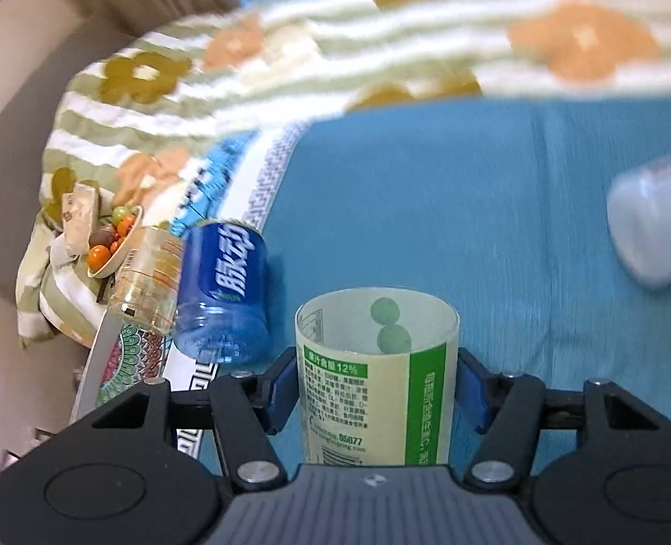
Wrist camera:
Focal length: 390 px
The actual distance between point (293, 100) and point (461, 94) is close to 36.1cm.
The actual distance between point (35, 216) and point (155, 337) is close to 105.9cm.
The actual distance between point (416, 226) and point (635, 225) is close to 14.8cm.
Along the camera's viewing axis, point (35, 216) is 99.7cm out.
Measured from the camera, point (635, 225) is 15.8cm away.
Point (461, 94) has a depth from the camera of 56.6cm.
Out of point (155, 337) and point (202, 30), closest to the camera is point (155, 337).
